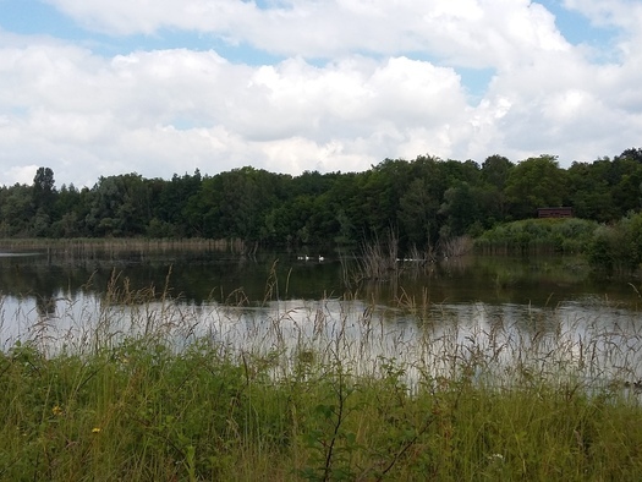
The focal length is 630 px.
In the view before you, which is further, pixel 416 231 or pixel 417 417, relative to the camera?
pixel 416 231

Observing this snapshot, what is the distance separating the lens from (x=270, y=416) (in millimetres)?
5195

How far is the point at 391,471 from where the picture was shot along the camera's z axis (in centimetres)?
360

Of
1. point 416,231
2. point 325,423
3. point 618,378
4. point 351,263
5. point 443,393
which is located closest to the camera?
point 325,423

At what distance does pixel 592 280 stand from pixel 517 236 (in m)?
28.9

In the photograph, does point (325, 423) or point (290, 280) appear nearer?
point (325, 423)

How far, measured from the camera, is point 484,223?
2948 inches

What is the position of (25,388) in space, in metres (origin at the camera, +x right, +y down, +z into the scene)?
(-2.31, 1.15, 4.83)

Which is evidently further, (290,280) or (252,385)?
(290,280)

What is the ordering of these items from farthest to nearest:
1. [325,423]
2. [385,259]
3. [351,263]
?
[351,263] → [385,259] → [325,423]

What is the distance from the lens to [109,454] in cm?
385

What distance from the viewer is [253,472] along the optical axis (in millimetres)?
3853

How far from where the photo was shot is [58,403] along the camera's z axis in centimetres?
472

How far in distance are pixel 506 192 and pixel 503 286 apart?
4954 centimetres

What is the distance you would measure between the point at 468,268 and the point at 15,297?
29.7m

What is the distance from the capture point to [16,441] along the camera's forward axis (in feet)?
13.0

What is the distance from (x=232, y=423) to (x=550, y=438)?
225cm

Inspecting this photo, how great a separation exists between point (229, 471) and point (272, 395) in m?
1.59

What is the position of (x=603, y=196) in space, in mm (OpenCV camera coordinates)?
(31195, -4937, 72161)

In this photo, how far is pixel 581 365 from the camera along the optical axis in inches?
266

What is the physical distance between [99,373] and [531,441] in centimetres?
353

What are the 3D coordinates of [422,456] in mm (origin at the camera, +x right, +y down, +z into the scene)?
(581, 1241, 3683)

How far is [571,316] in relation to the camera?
19.3m
